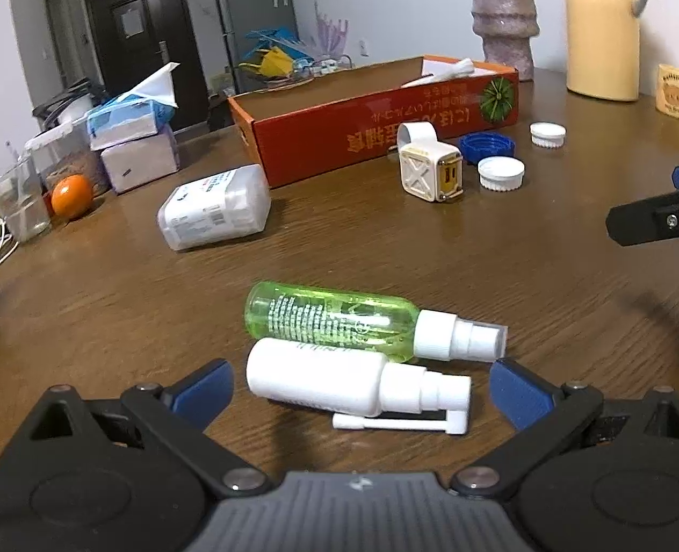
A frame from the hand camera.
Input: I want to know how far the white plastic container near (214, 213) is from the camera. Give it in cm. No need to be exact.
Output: 30 cm
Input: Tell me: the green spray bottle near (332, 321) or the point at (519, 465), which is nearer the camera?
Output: the point at (519, 465)
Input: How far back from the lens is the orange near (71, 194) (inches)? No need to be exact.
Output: 17 in
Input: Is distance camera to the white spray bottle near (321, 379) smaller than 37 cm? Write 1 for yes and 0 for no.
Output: 1
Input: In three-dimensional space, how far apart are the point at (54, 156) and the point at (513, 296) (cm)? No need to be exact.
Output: 60 cm
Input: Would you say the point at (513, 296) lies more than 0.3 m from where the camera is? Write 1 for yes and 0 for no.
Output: 0
